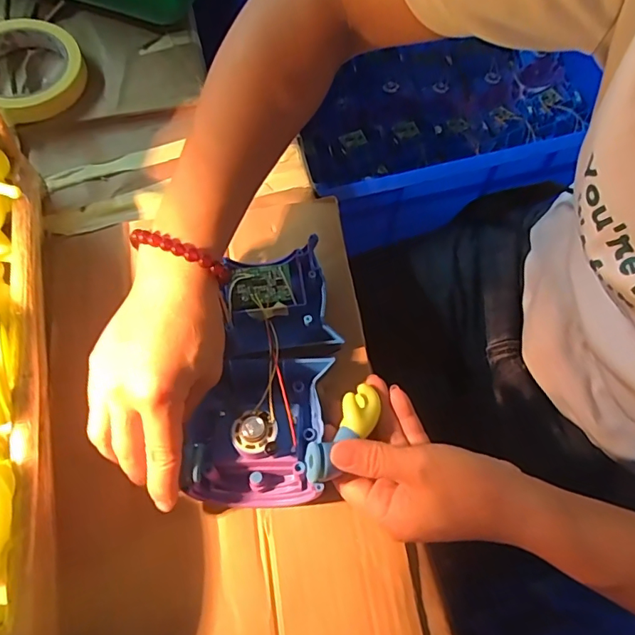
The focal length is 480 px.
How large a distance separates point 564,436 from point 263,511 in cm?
27.4

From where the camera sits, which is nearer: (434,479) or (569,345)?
(434,479)

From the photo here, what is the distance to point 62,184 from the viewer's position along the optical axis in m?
0.410

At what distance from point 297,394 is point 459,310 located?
10.47 inches

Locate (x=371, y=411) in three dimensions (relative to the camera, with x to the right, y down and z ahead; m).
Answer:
(0.034, 0.059, 0.302)

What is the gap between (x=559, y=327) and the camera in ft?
1.317

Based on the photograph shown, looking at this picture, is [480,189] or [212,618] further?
[480,189]

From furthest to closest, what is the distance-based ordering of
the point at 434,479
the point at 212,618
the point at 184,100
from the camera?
the point at 184,100 → the point at 212,618 → the point at 434,479

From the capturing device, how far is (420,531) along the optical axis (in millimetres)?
260

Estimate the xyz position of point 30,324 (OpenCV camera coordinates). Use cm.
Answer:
(-16.8, 0.4, 28.5)

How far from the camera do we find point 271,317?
1.091ft

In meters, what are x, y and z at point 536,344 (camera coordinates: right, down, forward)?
(0.189, 0.023, 0.415)

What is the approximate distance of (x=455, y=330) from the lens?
1.688 feet

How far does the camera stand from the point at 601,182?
26.2cm

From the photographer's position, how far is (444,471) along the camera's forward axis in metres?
0.253

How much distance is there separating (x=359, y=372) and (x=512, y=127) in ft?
2.259

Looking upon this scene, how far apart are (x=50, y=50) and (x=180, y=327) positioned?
36.9 cm

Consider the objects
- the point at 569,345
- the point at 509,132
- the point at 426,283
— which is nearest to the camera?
the point at 569,345

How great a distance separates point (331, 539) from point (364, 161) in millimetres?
628

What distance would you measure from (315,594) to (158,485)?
0.116 metres

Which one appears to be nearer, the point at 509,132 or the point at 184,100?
the point at 184,100

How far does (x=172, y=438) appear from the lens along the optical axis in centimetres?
25.9

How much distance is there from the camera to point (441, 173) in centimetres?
50.2
